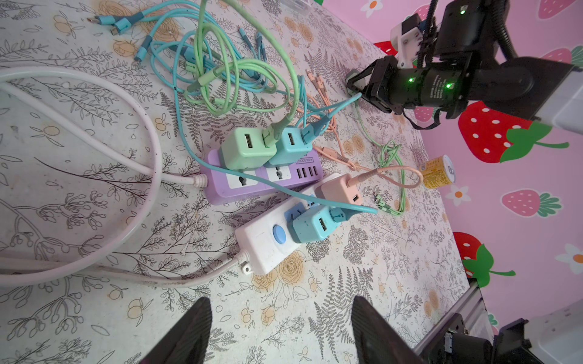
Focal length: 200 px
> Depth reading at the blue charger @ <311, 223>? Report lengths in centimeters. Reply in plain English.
Along the camera's viewing axis, the blue charger @ <311, 223> is 20.3 cm out.
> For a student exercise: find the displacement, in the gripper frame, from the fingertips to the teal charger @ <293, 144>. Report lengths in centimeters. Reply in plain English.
The TCP reaches the teal charger @ <293, 144> after a tool-frame translation of 1.3 cm to the right, 3.3 cm up and 14.6 cm forward.
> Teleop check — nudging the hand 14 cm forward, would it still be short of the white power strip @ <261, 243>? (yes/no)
no
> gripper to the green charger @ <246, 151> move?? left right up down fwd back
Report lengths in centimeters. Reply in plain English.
Seen from the gripper's frame, the fingertips reach the green charger @ <246, 151> by moving 2.9 cm to the left, 3.8 cm up and 10.9 cm forward.
